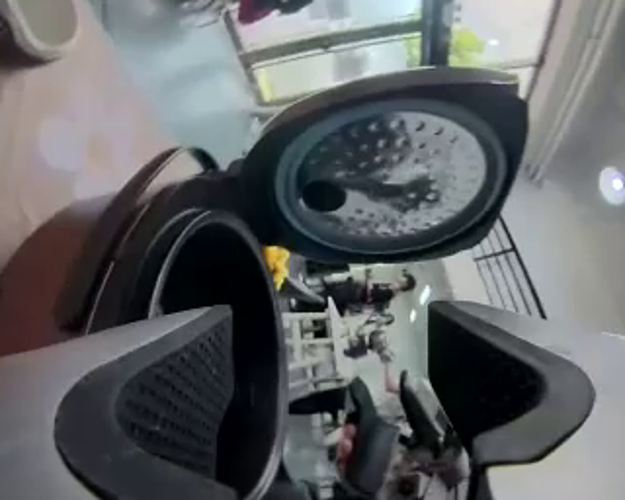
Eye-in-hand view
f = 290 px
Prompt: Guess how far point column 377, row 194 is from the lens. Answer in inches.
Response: From where the picture was taken, point column 377, row 194 is about 11.2 inches away.

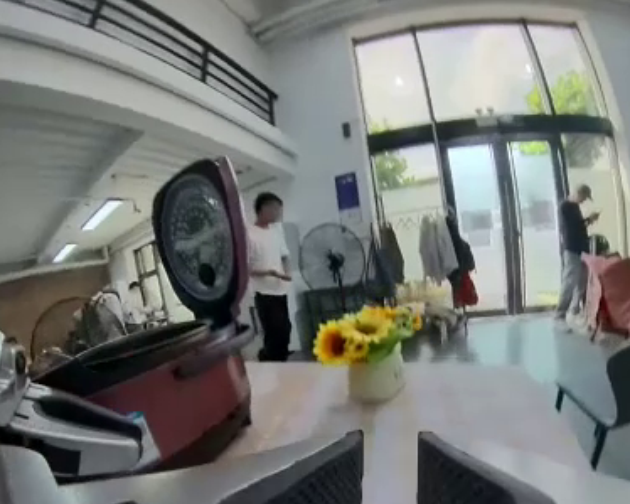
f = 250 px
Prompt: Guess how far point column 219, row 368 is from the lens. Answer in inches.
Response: From where the picture was taken, point column 219, row 368 is about 13.5 inches away.

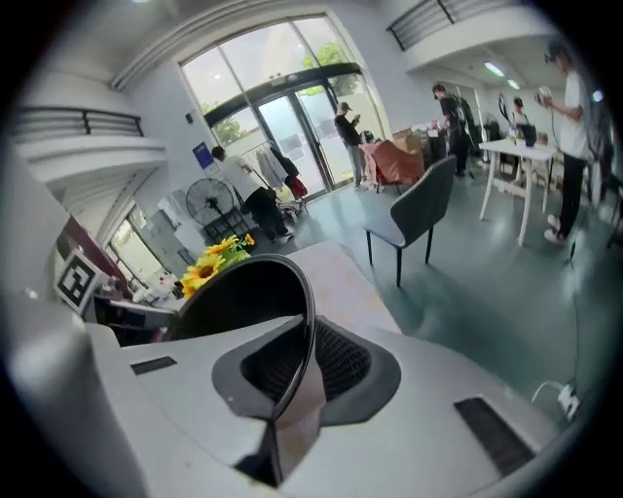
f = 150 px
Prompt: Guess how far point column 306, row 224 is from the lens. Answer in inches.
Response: From where the picture was taken, point column 306, row 224 is about 97.0 inches away.

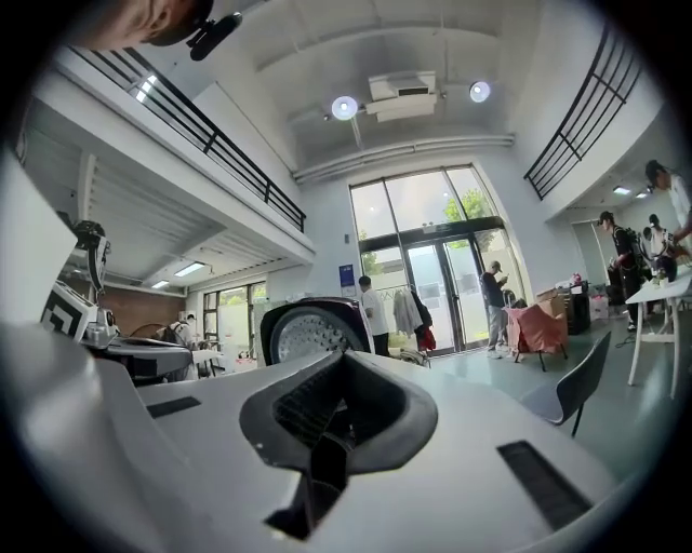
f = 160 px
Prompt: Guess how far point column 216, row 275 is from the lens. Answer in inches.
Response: From where the picture was taken, point column 216, row 275 is about 165.8 inches away.

